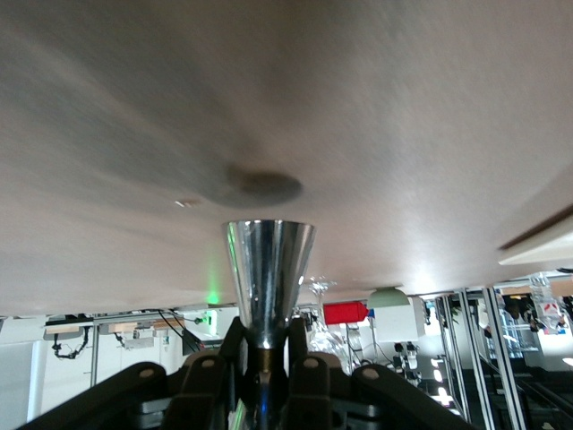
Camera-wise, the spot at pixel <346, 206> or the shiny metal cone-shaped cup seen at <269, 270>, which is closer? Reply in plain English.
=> Between the spot at pixel <346, 206> and the shiny metal cone-shaped cup seen at <269, 270>, the one that comes first in depth is the shiny metal cone-shaped cup seen at <269, 270>.
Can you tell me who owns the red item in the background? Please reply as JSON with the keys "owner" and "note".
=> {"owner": null, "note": "The photo doesn't show who owns it."}
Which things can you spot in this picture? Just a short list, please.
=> Shiny metal cup, black gripper, pale tabletop, clear glassware, red object, metal poles, cables
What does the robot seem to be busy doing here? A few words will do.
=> Gripping or handling a metal cup
